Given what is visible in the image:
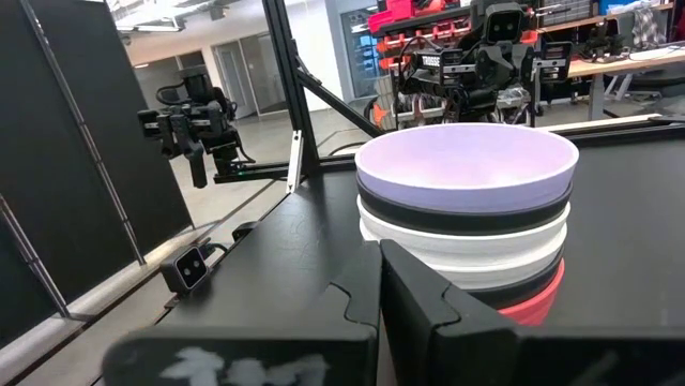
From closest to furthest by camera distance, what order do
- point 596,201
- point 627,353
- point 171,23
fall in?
point 627,353 → point 596,201 → point 171,23

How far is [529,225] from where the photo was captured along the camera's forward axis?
0.188 meters

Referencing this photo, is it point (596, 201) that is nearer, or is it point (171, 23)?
point (596, 201)

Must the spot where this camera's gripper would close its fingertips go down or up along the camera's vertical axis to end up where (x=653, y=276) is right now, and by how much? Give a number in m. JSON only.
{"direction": "down", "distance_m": 0.055}

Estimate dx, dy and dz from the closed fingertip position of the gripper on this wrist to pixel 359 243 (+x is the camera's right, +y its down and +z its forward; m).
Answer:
(0.010, 0.048, 0.350)

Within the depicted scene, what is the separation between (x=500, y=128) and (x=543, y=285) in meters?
0.135

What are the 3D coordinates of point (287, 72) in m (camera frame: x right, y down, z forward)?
(-0.117, -0.251, 0.713)

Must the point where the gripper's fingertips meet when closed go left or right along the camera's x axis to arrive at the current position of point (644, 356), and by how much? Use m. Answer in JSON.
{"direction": "right", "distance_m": 0.020}

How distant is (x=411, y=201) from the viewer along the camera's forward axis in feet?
0.650

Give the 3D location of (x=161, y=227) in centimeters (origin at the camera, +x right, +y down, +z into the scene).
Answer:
(-127.7, 23.6, 240.0)

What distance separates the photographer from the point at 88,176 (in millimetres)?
1936

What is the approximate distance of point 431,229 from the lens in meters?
0.196

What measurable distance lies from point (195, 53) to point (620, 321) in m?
5.457

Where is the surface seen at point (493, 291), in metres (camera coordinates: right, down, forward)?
(0.085, 0.055, 0.194)

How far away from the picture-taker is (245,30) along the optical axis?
15.378 feet

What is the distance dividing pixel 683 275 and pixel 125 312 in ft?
1.957

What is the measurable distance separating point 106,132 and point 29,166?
46.2cm

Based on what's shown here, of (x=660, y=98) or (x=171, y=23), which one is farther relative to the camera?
(x=171, y=23)

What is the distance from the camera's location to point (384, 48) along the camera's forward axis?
215.3cm

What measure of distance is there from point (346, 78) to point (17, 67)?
388.8cm

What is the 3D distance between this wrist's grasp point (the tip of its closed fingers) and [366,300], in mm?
43

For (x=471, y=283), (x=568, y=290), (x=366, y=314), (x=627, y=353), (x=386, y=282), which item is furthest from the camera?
(x=568, y=290)

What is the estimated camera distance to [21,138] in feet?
5.371

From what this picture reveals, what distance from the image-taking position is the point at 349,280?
75 mm

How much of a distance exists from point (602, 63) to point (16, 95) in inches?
116.62

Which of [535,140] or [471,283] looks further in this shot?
[535,140]

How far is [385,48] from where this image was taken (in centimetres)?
213.8
